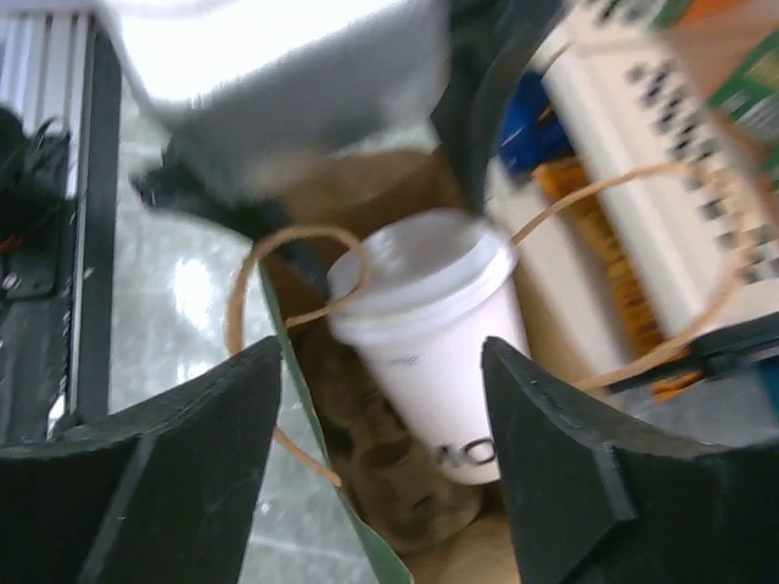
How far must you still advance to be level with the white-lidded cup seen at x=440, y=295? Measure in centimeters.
Approximately 3.8 centimeters.
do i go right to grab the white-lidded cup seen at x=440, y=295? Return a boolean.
True
